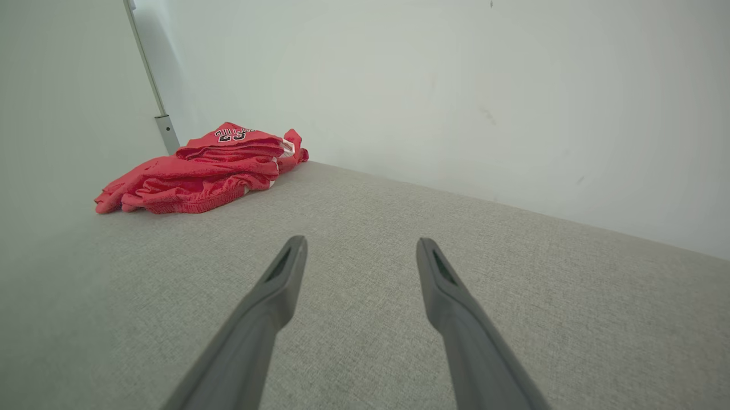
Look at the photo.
| viewer distance to the garment at (200, 171) | 0.342 m |
| viewer distance to pixel (515, 52) | 0.404 m |
| viewer distance to pixel (129, 70) | 0.843 m |
| viewer distance to pixel (642, 55) | 0.328 m |
| viewer distance to pixel (89, 263) | 0.275 m |
